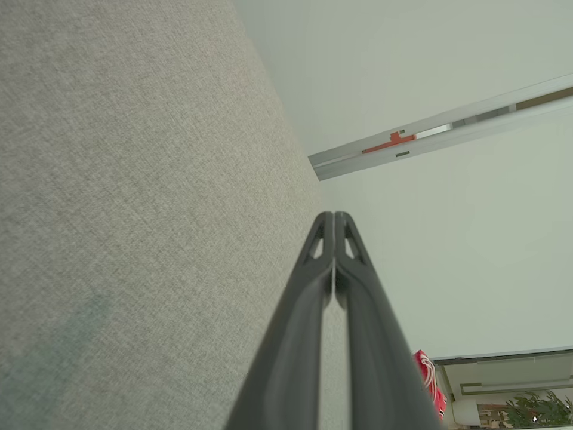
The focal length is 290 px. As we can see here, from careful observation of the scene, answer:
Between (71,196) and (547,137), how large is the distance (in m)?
0.820

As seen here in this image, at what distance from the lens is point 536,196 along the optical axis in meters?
0.649

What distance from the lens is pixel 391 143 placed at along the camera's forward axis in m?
0.686

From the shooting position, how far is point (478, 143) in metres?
0.622

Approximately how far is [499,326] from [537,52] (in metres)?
0.879

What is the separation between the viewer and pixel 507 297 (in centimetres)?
85.0

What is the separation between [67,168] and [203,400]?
0.153 metres

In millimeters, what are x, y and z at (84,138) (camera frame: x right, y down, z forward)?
(-103, -39, 159)

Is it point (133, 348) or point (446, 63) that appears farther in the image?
point (446, 63)

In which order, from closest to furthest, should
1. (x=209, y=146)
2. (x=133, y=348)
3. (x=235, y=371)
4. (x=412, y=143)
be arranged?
(x=133, y=348), (x=235, y=371), (x=209, y=146), (x=412, y=143)

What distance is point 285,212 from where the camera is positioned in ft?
1.052

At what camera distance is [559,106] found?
1.735 feet

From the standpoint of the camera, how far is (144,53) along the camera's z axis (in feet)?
0.668

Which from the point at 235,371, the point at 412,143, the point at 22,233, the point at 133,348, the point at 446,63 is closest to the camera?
the point at 22,233

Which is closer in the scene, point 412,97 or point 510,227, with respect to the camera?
point 412,97

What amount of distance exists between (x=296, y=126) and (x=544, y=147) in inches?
22.92

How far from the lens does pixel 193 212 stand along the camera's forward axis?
210 mm

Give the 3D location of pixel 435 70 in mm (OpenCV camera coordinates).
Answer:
(314, -307, 571)

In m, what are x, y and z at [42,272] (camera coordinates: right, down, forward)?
(-0.104, 0.025, 0.135)

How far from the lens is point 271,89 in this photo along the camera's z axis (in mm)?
377

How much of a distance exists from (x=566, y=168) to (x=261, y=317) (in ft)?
2.564

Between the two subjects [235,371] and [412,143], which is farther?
[412,143]

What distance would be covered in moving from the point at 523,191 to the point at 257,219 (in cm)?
72.6
